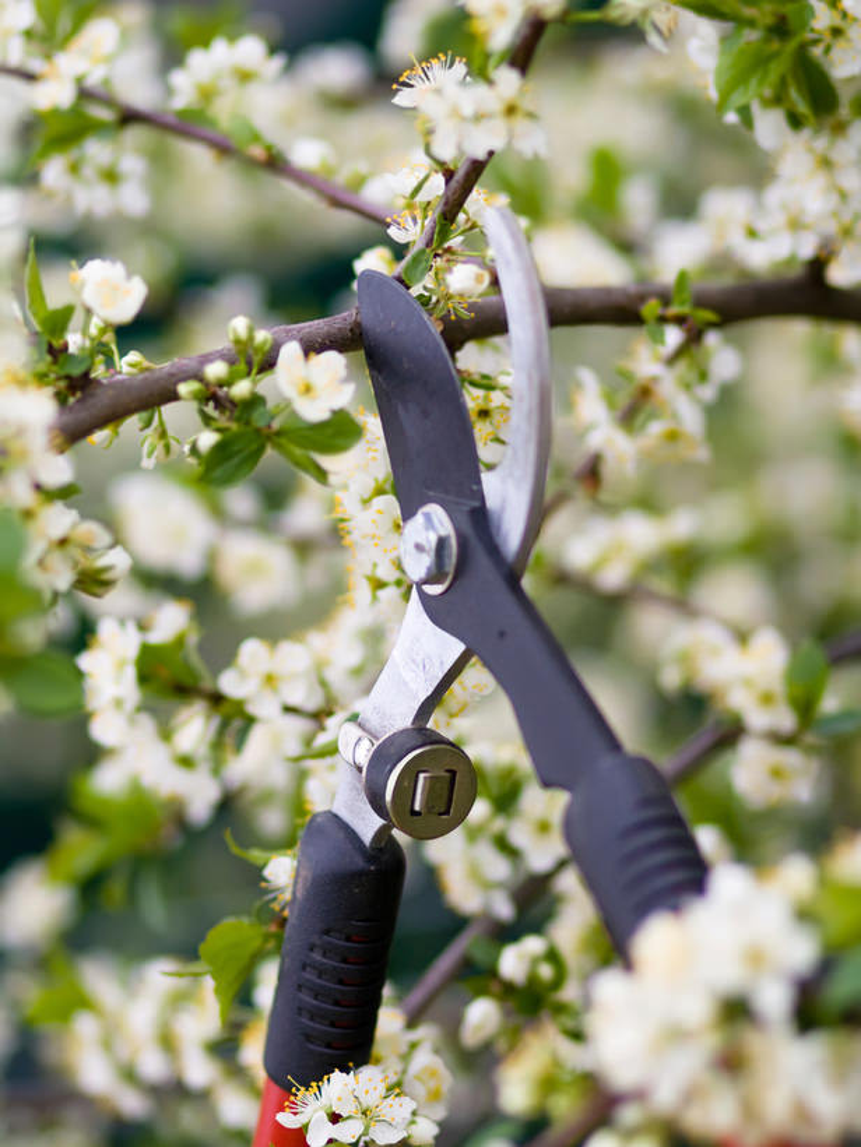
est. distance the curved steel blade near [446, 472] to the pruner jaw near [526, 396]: 3.9 cm.
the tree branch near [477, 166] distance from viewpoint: 51.7 cm.
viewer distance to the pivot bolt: 47.3 cm.
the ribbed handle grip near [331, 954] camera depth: 51.0 cm.
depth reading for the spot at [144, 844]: 76.7 cm.
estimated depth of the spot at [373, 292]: 50.6 cm.
